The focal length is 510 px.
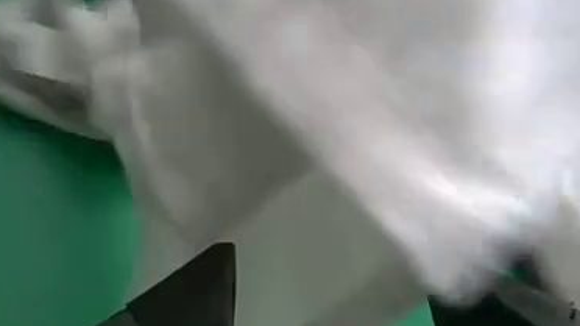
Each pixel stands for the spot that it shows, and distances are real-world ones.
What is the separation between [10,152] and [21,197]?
4.1cm

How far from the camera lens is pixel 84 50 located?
37.7 centimetres

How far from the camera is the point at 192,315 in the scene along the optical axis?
0.07 metres

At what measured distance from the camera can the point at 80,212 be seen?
348 mm

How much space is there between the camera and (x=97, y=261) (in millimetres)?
330

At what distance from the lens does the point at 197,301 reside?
0.08 metres

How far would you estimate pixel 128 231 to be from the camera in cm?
35.4

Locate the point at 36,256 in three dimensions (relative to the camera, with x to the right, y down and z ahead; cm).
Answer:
(-15.9, 5.9, 31.6)

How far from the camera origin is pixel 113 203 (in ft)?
1.19

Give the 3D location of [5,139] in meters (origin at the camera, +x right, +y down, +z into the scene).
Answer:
(-0.204, -0.017, 0.363)

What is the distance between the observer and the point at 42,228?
0.33 m

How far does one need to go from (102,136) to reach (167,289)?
1.113ft

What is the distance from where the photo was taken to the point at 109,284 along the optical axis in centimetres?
32.3

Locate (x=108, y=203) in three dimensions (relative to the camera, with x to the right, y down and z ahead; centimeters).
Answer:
(-13.0, 2.9, 36.2)
